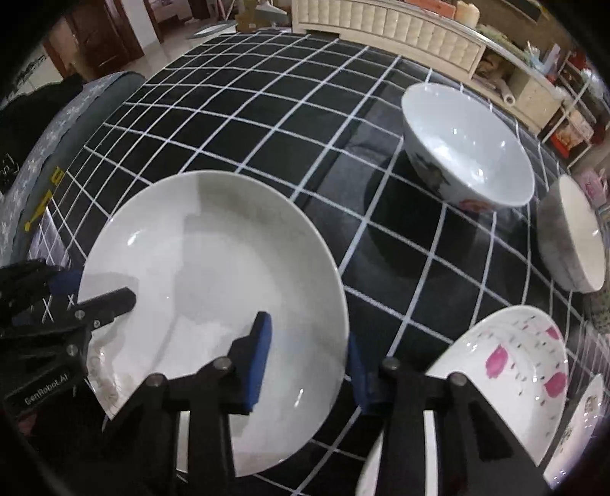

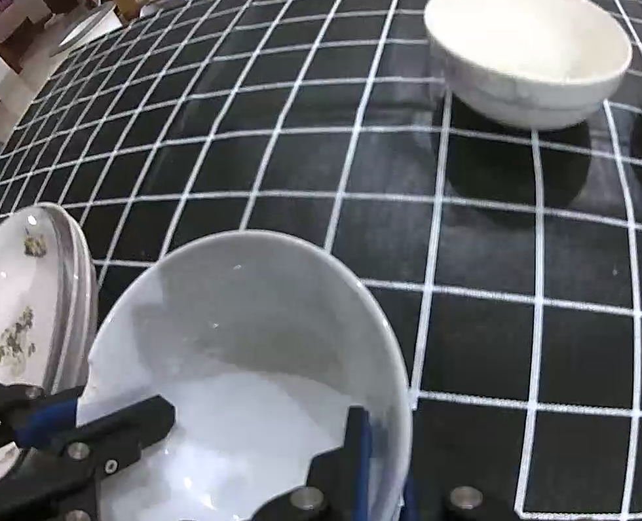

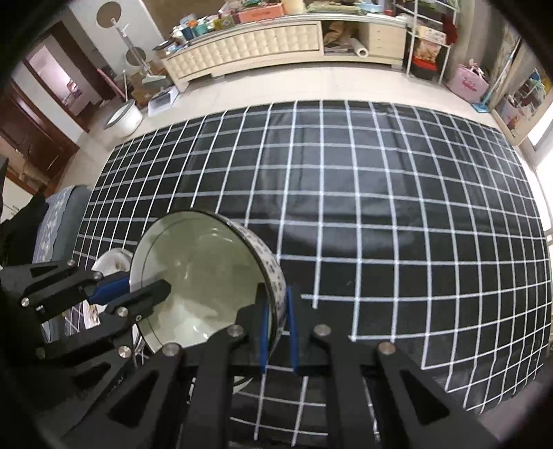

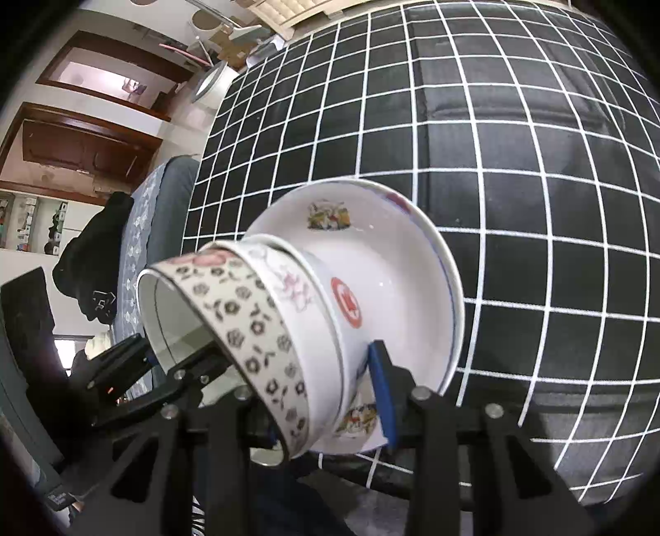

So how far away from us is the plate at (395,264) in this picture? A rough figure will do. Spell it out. fifteen centimetres
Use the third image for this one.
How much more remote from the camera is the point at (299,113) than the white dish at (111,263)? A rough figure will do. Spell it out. eight centimetres
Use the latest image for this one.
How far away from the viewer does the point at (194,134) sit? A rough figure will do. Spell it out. one hundred forty-eight centimetres
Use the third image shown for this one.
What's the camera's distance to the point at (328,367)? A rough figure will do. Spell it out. six centimetres
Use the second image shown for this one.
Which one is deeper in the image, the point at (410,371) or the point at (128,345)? the point at (410,371)
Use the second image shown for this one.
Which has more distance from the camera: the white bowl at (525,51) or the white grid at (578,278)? the white bowl
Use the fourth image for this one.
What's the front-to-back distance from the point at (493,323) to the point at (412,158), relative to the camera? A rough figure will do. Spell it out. three centimetres
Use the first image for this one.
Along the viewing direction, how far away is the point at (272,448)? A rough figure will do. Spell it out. nine centimetres
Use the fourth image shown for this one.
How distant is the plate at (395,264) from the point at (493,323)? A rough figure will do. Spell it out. seven centimetres
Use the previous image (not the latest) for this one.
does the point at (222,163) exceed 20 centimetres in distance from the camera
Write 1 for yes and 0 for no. 1
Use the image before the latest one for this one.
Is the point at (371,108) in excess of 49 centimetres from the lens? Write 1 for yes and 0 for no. 0
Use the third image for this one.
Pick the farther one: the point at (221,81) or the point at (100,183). the point at (221,81)
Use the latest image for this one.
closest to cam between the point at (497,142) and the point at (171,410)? the point at (171,410)
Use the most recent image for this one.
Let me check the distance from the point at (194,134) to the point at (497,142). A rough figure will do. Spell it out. two hundred five centimetres
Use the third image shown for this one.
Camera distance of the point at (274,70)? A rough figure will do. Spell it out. one hundred seventeen centimetres
